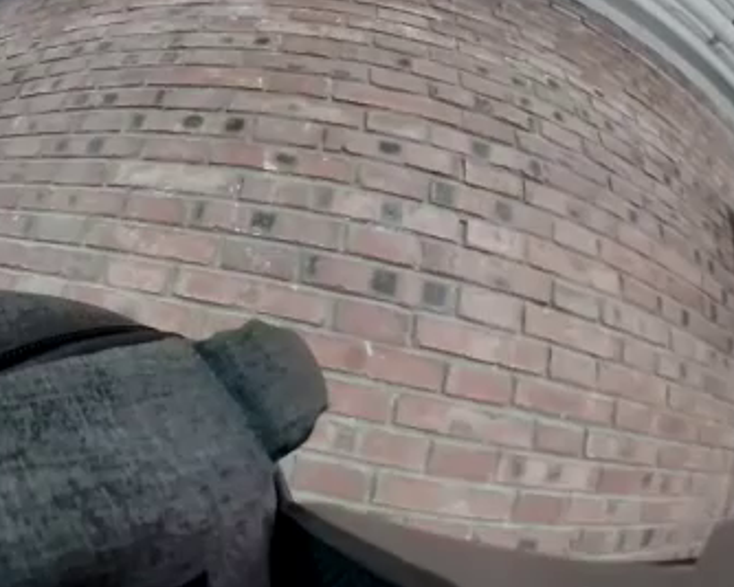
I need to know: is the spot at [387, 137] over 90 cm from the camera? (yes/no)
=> no
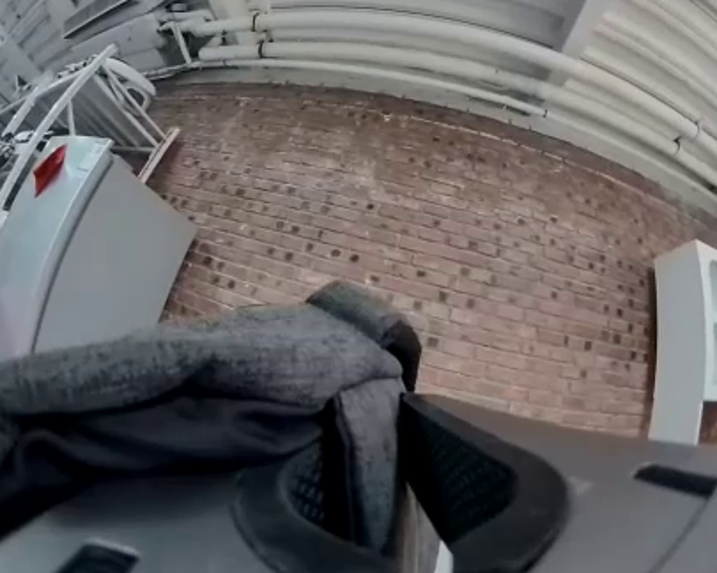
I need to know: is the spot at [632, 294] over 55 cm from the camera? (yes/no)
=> yes
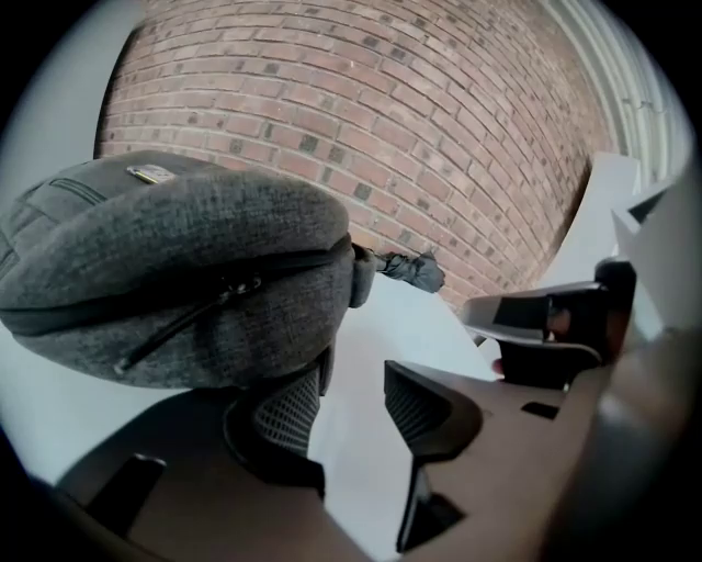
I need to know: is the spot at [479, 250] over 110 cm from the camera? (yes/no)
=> no
